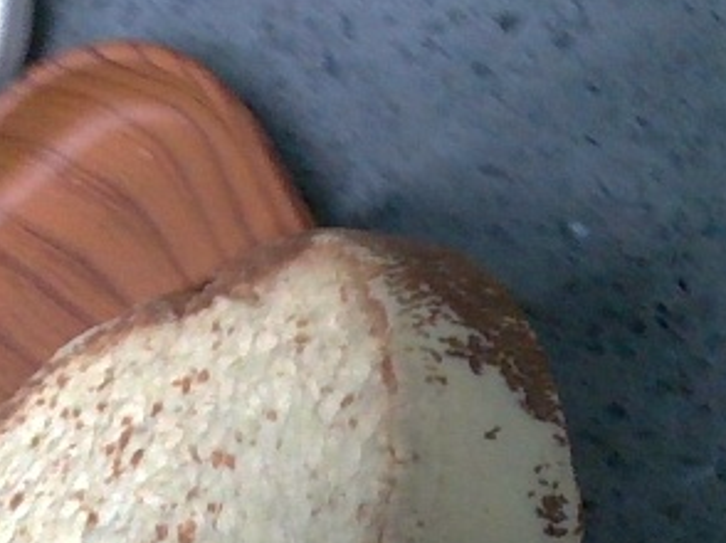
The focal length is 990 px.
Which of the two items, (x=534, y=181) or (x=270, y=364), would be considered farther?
(x=534, y=181)

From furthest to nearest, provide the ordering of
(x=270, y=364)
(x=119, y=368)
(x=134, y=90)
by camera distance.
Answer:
(x=134, y=90) > (x=119, y=368) > (x=270, y=364)

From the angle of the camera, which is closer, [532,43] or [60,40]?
[532,43]

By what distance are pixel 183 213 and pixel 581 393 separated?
6.9cm

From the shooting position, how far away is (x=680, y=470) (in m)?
0.13

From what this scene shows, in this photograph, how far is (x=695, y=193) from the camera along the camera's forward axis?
0.14 m

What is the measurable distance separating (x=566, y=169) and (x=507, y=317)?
57 mm

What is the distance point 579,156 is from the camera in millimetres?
141

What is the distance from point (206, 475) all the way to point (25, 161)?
0.263 feet

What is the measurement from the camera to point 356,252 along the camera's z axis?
97 millimetres

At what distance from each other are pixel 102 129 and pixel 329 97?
0.132 ft

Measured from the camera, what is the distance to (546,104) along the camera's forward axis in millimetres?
144

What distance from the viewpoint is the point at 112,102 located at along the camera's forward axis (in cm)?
16.5

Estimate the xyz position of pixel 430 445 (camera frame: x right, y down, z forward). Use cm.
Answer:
(0.5, 1.4, 7.6)

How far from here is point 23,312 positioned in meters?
0.17

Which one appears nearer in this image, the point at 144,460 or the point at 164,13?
the point at 144,460

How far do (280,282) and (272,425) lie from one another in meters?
0.02

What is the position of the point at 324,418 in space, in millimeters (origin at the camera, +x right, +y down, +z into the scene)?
(-4, 15, 100)

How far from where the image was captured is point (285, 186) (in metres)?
0.14

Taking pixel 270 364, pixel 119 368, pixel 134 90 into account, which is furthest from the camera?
pixel 134 90

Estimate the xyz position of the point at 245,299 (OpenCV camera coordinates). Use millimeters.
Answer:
(-14, 3, 116)

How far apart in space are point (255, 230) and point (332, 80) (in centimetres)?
2.6

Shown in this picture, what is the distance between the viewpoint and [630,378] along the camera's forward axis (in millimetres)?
134
